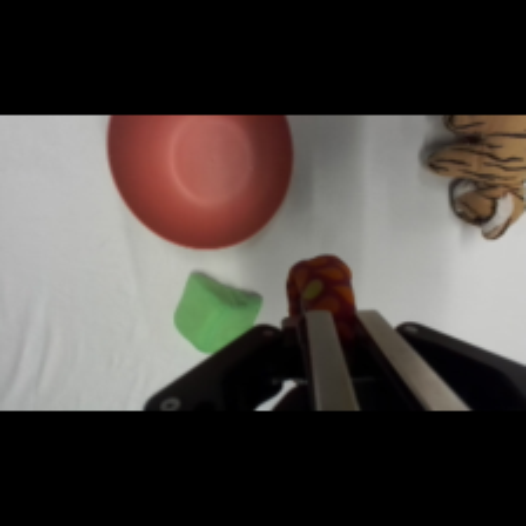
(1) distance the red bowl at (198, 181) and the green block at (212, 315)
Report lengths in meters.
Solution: I'd say 0.153 metres.
